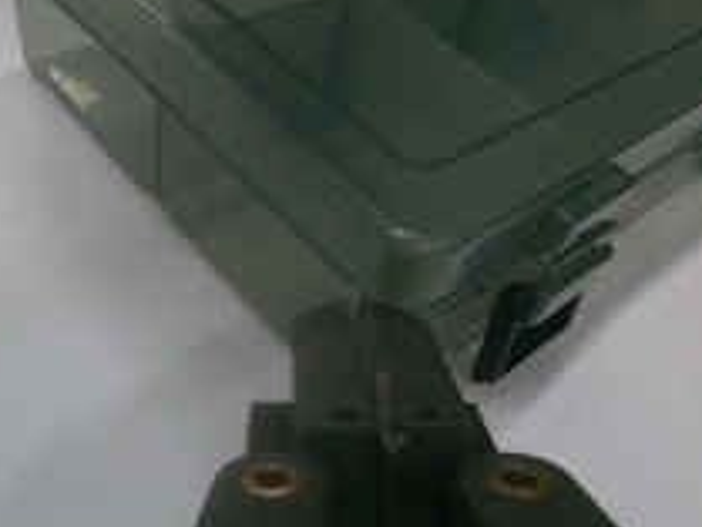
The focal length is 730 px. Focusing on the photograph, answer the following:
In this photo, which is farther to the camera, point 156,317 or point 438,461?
point 156,317

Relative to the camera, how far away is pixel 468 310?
12.6 cm

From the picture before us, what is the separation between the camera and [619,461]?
0.466 feet

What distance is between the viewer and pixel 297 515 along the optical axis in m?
0.06

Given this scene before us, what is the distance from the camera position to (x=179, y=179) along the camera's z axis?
14.6cm

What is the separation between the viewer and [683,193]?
20.8 cm

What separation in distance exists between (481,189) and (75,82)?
100 mm

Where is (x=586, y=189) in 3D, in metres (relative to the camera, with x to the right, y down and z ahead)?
(0.039, -0.012, 0.127)

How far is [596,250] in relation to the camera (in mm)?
136

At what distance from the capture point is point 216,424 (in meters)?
0.13

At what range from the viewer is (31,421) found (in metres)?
0.12

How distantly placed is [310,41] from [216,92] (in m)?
0.02

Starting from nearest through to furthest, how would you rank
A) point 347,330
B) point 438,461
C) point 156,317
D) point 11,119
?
point 438,461 → point 347,330 → point 156,317 → point 11,119

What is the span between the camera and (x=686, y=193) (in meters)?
0.21

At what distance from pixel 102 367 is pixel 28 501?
28 mm

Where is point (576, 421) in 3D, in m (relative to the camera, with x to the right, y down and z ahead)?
(0.044, 0.031, 0.146)

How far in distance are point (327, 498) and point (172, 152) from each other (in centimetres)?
9.3

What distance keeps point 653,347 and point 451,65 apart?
7.7 cm

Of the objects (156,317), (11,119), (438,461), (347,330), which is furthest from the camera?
(11,119)

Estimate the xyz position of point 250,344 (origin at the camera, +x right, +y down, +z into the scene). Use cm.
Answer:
(-2.0, 1.6, 14.0)

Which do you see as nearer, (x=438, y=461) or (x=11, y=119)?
(x=438, y=461)

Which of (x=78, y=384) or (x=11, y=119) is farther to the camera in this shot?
(x=11, y=119)
